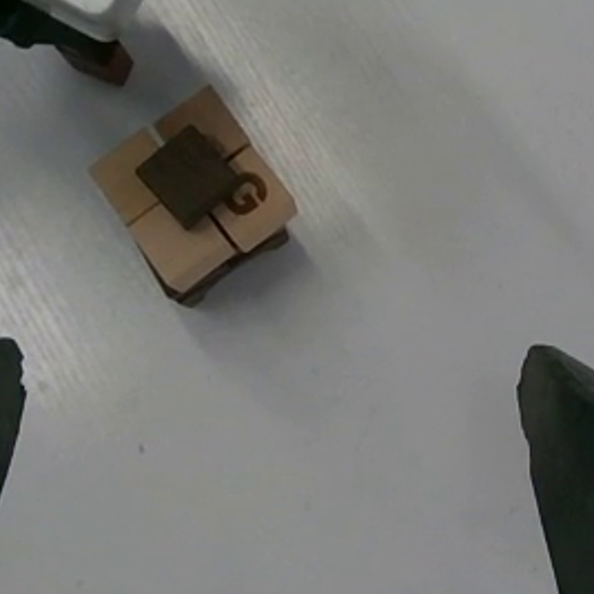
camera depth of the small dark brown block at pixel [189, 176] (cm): 34.0
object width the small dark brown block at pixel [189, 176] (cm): 3.0
